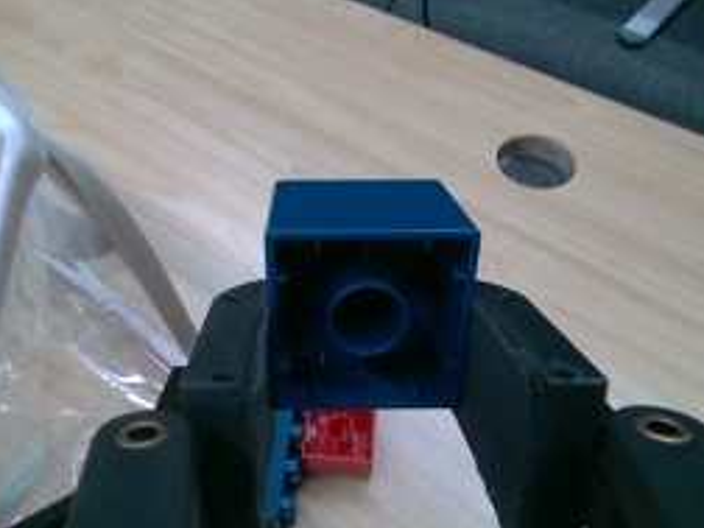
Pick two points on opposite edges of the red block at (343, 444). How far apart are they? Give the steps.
Physical size ~ 3.2 cm
Opposite edges: (303, 444), (372, 444)
Apparent size = 372 - 303 = 69 px
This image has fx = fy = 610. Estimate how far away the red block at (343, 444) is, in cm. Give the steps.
Depth = focal length * physical size / apparent size = 610 * 3.2 / 69 = 28.3 cm
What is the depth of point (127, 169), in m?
0.403
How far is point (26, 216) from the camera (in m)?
0.125
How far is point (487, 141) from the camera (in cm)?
40.3
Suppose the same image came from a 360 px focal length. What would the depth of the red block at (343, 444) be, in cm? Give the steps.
Depth = focal length * physical size / apparent size = 360 * 3.2 / 69 = 16.7 cm
